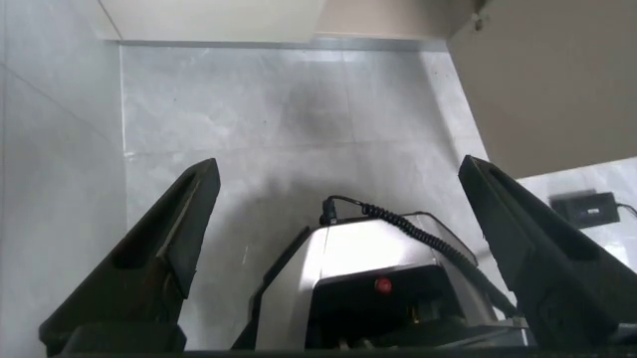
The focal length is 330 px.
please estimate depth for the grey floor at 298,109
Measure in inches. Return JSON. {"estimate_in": 33.3}
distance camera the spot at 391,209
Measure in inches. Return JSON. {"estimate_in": 34.5}
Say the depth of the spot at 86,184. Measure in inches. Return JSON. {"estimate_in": 21.1}
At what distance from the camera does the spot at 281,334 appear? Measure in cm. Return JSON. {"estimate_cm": 51.8}
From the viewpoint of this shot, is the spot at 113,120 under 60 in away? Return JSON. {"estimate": true}
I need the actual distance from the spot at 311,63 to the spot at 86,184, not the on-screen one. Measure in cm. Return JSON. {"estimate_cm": 58.9}
